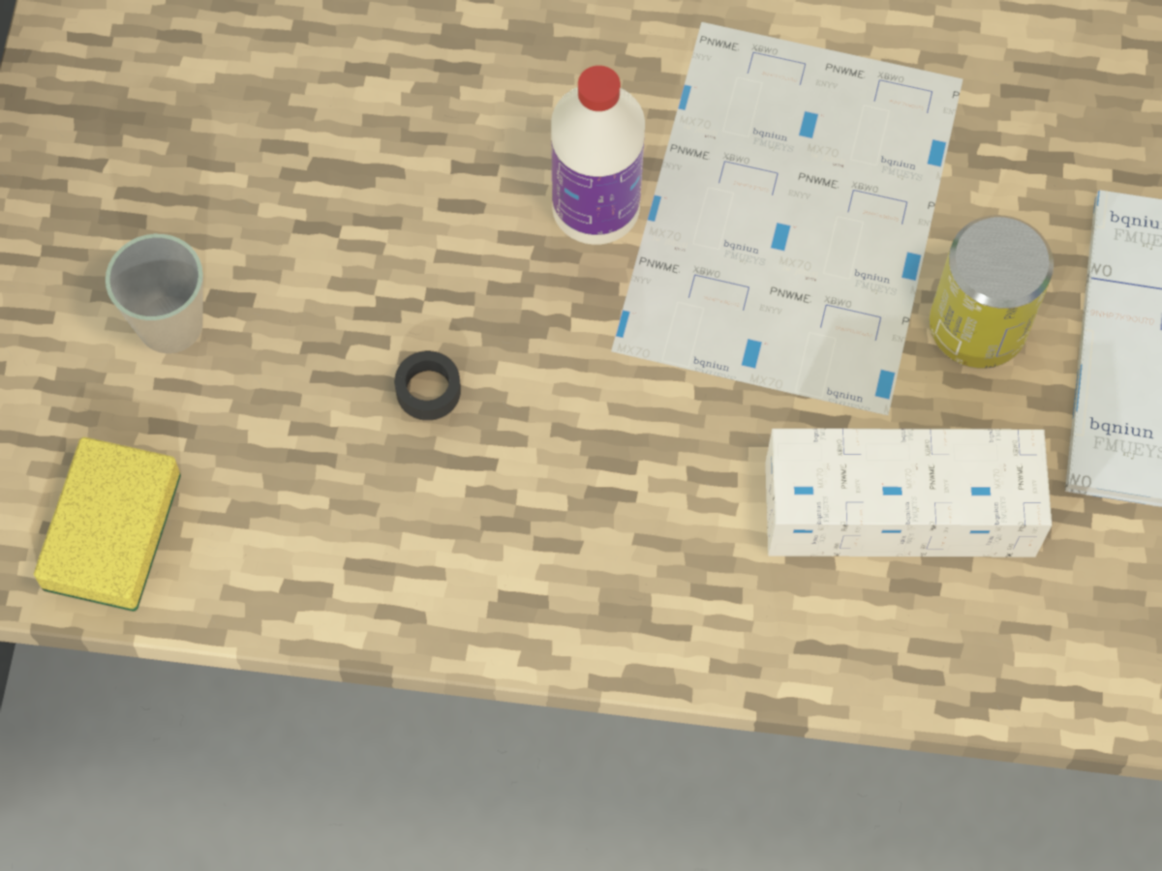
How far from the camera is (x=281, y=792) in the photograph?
2.304 metres

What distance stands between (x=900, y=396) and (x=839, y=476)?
0.410 ft

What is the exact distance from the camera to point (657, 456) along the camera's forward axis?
177.3 centimetres

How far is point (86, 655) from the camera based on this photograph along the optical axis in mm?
2356

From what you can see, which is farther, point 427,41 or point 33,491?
point 427,41

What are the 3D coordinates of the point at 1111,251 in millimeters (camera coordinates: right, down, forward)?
(399, -139, 1826)

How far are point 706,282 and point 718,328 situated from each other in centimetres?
4.0

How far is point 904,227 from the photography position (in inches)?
72.77

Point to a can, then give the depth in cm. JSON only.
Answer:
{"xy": [991, 290], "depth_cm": 170.5}

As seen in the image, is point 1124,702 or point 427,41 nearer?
point 1124,702

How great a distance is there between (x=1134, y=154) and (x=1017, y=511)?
0.351m

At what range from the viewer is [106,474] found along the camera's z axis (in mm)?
1730

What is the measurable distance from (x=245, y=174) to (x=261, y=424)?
210 mm

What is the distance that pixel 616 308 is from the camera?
1820 millimetres

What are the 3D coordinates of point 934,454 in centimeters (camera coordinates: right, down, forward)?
(24.8, 1.3, 170.5)

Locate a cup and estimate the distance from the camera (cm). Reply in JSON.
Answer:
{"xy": [159, 290], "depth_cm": 180.9}

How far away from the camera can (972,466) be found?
1.701 meters

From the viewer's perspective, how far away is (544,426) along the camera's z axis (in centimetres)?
178.2
